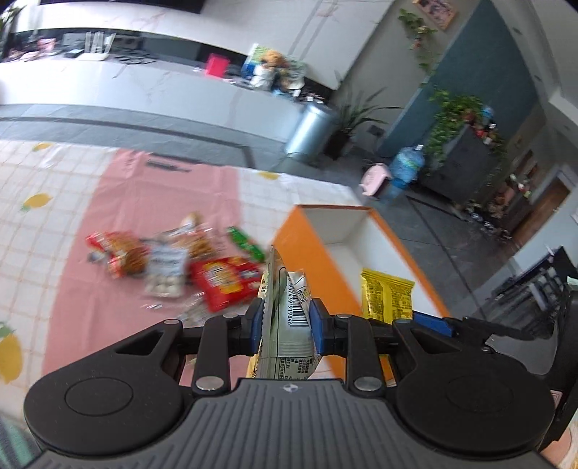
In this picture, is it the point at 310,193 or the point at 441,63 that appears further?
the point at 441,63

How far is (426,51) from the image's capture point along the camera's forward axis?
1.66 metres

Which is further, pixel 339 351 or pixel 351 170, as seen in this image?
pixel 351 170

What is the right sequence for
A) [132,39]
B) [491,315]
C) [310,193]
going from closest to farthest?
[310,193] → [132,39] → [491,315]

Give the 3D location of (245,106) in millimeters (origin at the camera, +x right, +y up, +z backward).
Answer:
(-285, 870, -1569)

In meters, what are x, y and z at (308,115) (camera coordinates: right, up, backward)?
(0.119, 0.803, -1.586)

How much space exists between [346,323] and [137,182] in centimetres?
47.9

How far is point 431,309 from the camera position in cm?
44.1

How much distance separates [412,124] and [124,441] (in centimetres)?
279.9

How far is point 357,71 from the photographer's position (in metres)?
1.77

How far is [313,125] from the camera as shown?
1600 mm

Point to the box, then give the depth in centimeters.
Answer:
(318, 260), 37.8 centimeters

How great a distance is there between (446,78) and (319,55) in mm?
1290

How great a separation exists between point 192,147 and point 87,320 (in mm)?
1272

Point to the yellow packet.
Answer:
(387, 299)

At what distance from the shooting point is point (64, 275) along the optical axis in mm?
267

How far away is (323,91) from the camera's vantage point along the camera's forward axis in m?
1.85

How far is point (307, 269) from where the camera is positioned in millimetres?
396

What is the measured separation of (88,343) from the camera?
0.773 ft
